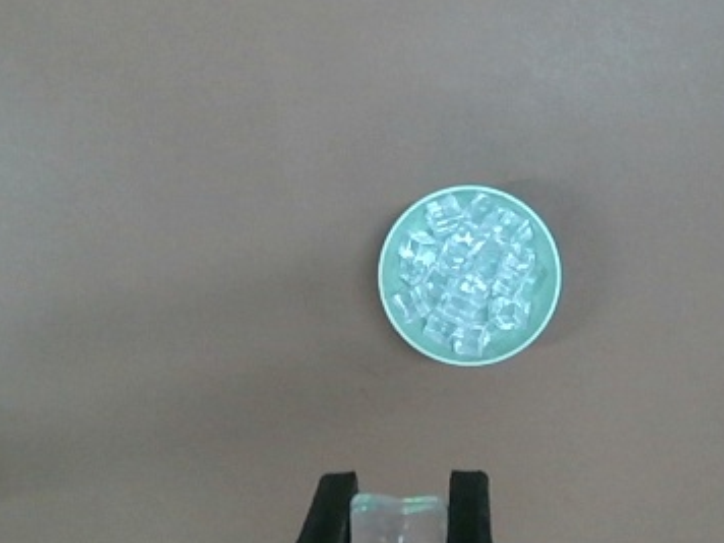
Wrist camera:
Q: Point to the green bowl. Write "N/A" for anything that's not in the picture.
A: column 470, row 275
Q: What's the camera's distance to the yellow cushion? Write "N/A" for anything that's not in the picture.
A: N/A
